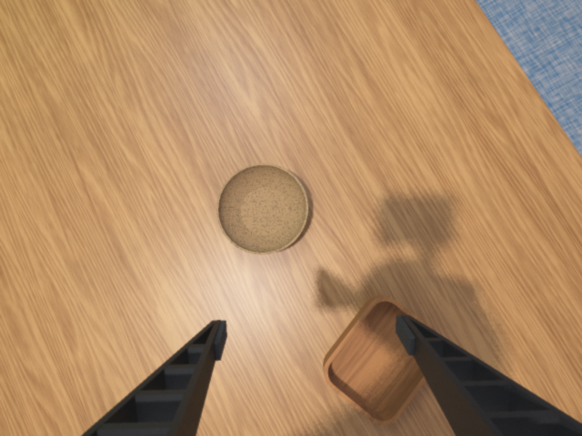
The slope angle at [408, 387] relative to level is 88 deg.
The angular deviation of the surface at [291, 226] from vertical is 50 deg.
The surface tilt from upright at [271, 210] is 90 deg.
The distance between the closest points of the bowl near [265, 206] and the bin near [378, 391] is 85 millimetres.
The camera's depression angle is 83 deg.
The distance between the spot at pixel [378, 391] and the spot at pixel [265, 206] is 197 millimetres.
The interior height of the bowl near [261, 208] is 21 millimetres.
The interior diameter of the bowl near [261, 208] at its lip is 80 millimetres.
